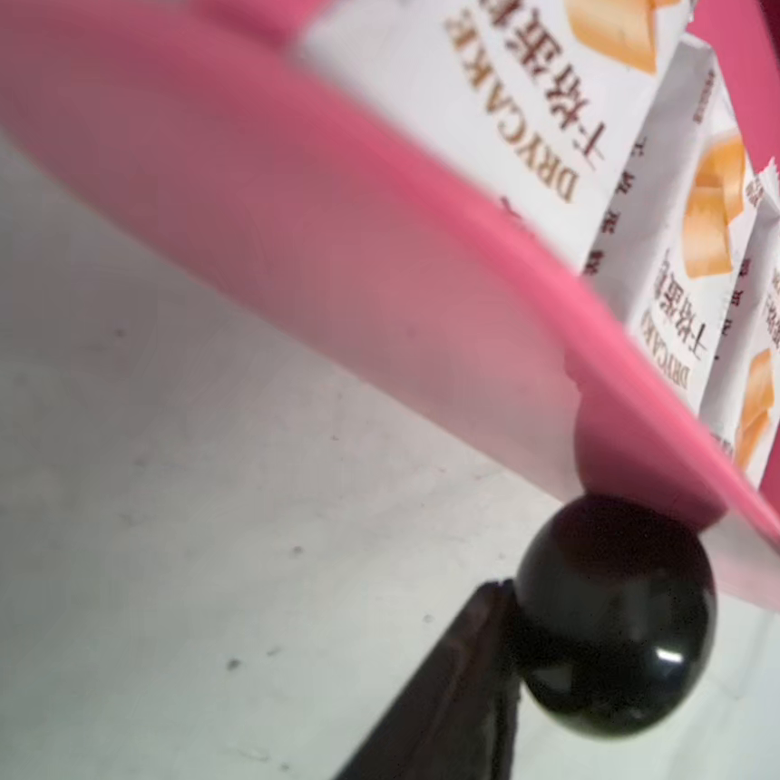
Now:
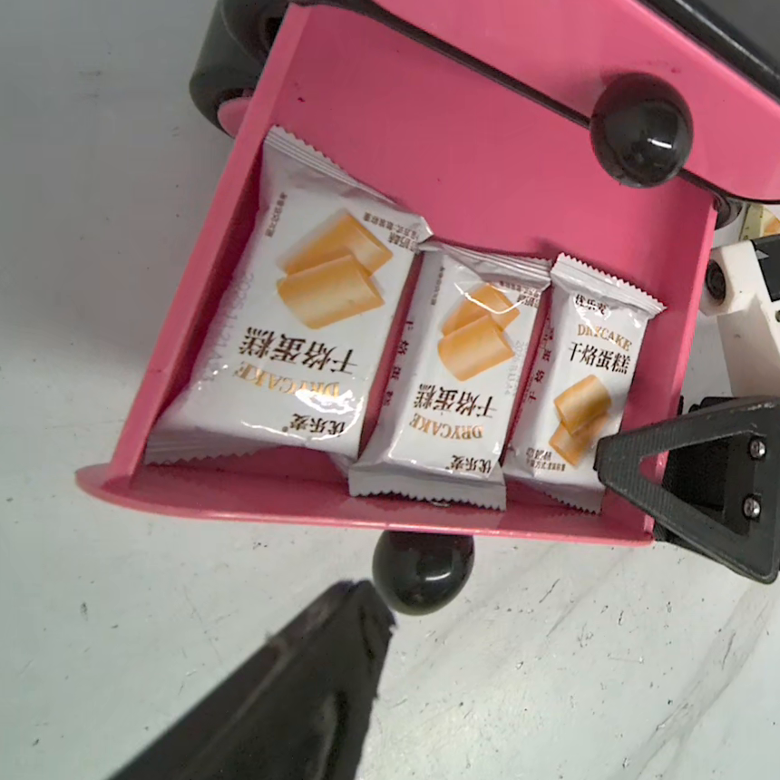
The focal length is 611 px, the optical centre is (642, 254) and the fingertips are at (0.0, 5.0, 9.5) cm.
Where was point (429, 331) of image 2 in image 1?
[686, 162]
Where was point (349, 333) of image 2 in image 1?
[608, 90]
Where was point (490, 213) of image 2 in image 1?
[723, 55]
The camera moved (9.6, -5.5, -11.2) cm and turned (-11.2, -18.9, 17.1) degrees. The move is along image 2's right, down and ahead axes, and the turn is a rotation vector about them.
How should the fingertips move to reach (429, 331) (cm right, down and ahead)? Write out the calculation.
In image 1: (686, 162)
Lens distortion: small
Without the rotation = (686, 162) rotated by (11.2, 18.9, -17.1) degrees = (854, -20)
Shift in x = 854 - 429 = 425 px
Pixels from centre = 854 - 642 = 212 px
Depth = (focal length * move right - pixels from centre * move ahead) / shift = (611 * 9.6 - 212 * (-11.2)) / 425 = (5865.6 - (-2374.4)) / 425 = 8240 / 425 = 19.4 cm
Right of the camera = (x - centre x) * depth / focal length = (429 - 642) * 19.4 / 611 = -6.8 cm
Down from the camera = (y - centre y) * depth / focal length = (331 - 254) * 19.4 / 611 = 2.4 cm
From the fingertips = (right, down, depth) - fingertips = (-6.8, 2.4, 19.4) - (0.0, 5.0, 9.5) = (-6.8, -2.6, 9.9) cm
Would the fingertips close on that exact spot? no
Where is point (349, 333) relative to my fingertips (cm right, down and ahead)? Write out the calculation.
In image 1: (608, 90)
Lens distortion: small
Without the rotation = (608, 90) rotated by (11.2, 18.9, -17.1) degrees = (745, -64)
Shift in y = -64 - 333 = -397 px
Pixels from centre = -64 - 254 = -318 px
Depth = (focal length * move down - pixels from centre * move ahead) / shift = (611 * (-5.5) - (-318) * (-11.2)) / (-397) = (-3360.5 - 3561.6) / (-397) = -6922.1 / (-397) = 17.4 cm
Right of the camera ≈ -8.4 cm
Down from the camera ≈ 2.1 cm
From the fingertips = (right, down, depth) - fingertips = (-8.4, 2.1, 17.4) - (0.0, 5.0, 9.5) = (-8.4, -2.9, 7.9) cm
Would the fingertips close on that exact spot? no
